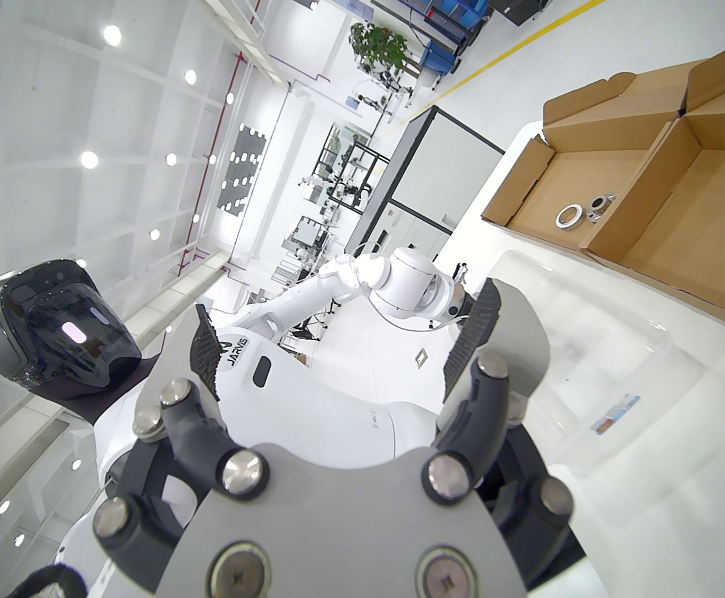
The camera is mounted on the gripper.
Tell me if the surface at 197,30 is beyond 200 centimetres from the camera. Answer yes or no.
yes

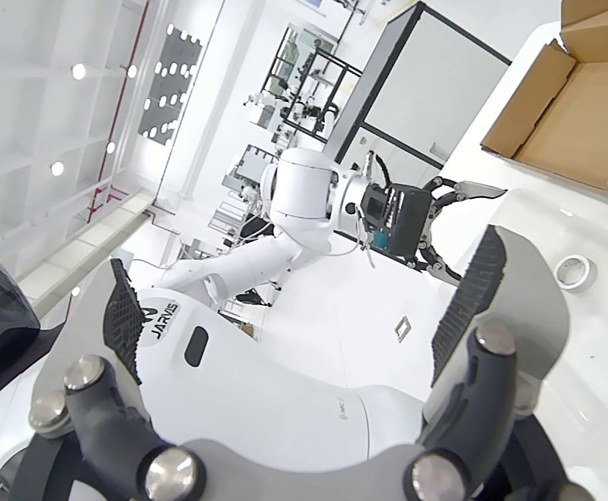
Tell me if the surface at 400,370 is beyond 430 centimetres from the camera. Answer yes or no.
no

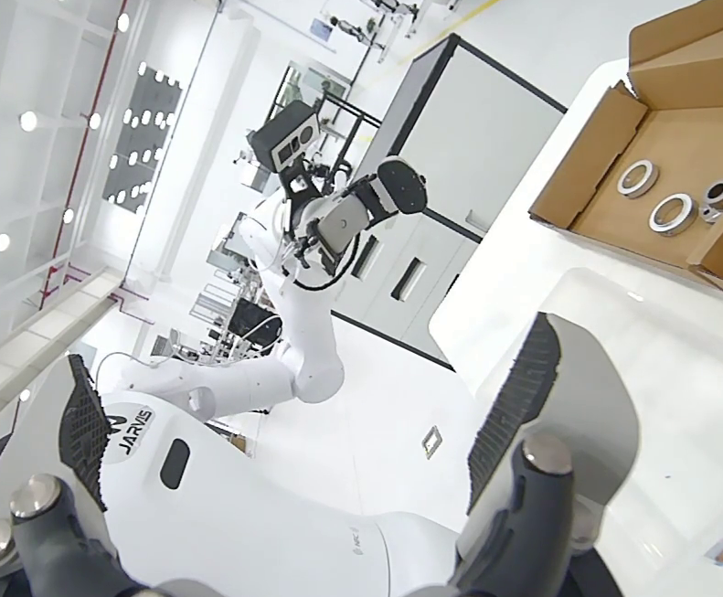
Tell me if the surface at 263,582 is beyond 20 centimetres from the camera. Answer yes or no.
yes

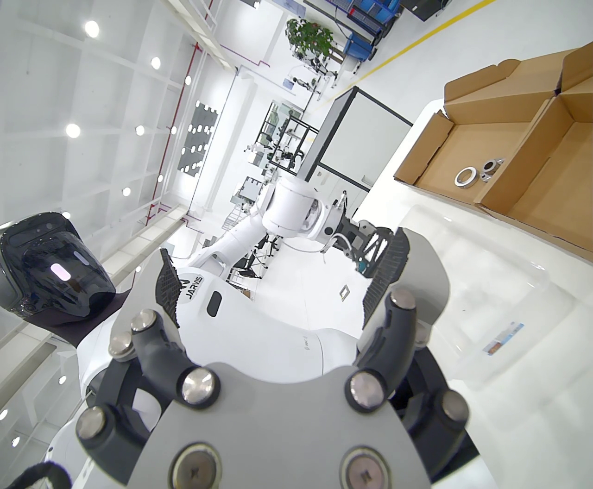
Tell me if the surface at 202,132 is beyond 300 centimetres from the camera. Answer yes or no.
yes

